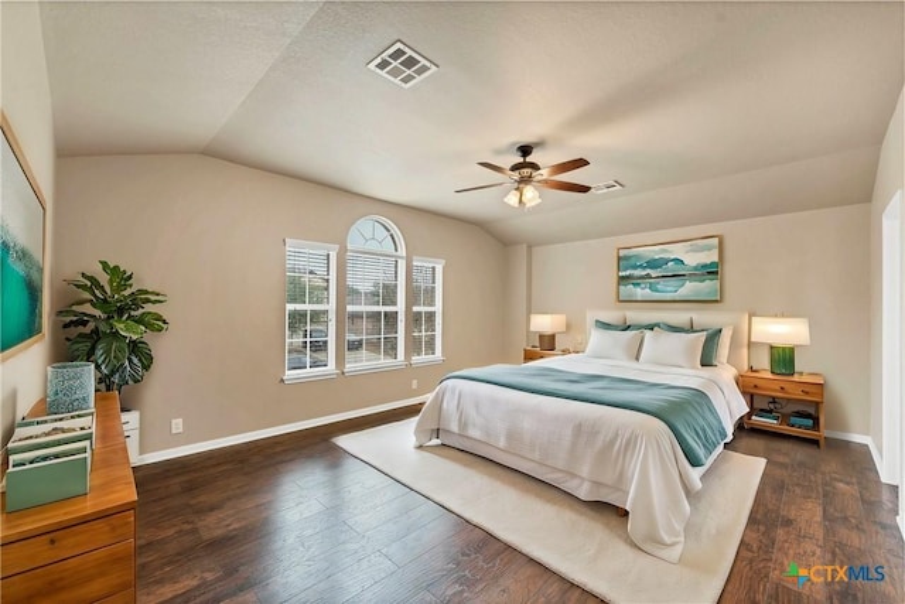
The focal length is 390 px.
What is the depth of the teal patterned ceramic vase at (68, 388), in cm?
190.5
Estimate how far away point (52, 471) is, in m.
1.162
